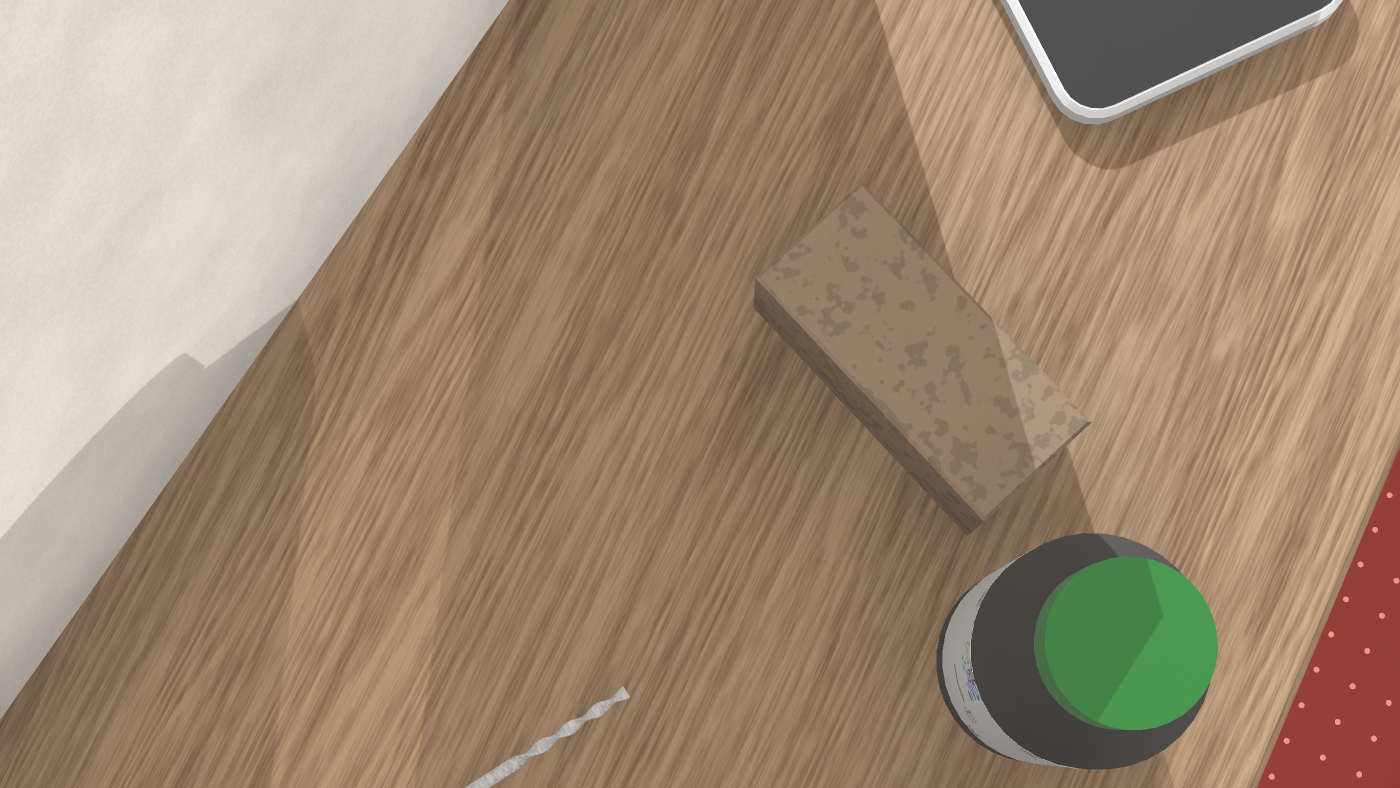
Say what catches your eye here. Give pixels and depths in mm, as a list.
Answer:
- box (916, 359): 445 mm

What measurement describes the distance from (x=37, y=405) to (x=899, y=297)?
7.16 inches

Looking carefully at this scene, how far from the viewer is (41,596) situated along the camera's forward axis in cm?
44.6

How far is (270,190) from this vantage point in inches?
16.77

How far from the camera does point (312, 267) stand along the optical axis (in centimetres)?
48.1

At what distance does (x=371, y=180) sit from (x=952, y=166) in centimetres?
13.8

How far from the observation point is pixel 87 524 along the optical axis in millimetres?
445

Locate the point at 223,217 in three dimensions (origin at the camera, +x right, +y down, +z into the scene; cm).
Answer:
(-9.6, -3.6, 41.1)

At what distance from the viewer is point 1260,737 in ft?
1.52

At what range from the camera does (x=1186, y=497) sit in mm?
474

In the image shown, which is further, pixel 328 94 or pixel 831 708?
pixel 831 708

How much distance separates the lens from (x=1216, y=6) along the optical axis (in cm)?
48.4

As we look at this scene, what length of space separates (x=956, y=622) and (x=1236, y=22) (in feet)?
0.53

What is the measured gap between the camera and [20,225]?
33.3 centimetres

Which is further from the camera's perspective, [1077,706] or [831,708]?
[831,708]

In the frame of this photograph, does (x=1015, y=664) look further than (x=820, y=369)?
No

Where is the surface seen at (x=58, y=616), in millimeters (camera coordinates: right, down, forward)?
(-146, 51, 464)

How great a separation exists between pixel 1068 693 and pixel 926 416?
0.338 feet
